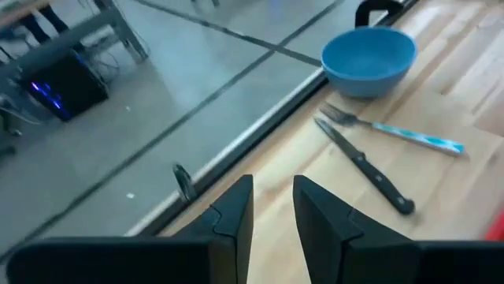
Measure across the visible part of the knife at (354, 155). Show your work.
Physical span ≈ 20.6 cm
Edge pixels: (317, 118), (411, 212)
Apparent span = √((411 - 317)² + (212 - 118)²) = 133 px
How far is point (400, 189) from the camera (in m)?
0.34
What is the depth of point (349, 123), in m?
0.43
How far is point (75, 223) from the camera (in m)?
1.58
